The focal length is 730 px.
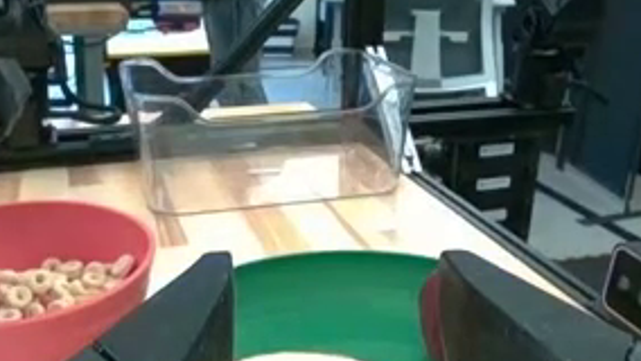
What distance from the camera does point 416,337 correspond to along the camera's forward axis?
43.4 centimetres

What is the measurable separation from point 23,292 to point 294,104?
426 mm

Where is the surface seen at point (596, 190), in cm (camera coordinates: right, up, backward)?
(119.0, -4.3, -325.3)

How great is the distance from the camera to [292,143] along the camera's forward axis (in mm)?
636

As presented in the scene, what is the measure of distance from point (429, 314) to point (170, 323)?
1.116 feet

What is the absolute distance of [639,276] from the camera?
1.476 feet

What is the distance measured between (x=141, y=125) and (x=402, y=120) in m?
0.234

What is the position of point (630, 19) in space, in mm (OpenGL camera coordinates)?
(1229, 644, -2972)

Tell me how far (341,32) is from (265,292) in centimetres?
47.0

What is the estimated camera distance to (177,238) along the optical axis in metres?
0.576

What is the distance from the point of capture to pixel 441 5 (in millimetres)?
2536

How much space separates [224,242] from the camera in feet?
1.881

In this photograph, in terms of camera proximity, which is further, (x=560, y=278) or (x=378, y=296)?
(x=560, y=278)

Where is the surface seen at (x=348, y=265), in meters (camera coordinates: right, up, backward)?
(0.017, -0.054, -0.469)

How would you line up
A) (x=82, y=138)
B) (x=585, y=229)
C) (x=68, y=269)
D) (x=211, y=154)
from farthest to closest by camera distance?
1. (x=585, y=229)
2. (x=82, y=138)
3. (x=211, y=154)
4. (x=68, y=269)

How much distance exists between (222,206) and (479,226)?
21.7cm

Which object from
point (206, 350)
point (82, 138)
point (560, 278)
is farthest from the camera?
point (82, 138)

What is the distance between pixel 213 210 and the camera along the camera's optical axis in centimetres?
63.2

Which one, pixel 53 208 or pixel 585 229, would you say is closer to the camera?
pixel 53 208

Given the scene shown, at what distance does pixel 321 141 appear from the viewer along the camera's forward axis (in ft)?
2.113

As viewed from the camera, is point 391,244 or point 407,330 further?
point 391,244

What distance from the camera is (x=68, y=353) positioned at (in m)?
0.337

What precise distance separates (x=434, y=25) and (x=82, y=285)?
227.9 cm
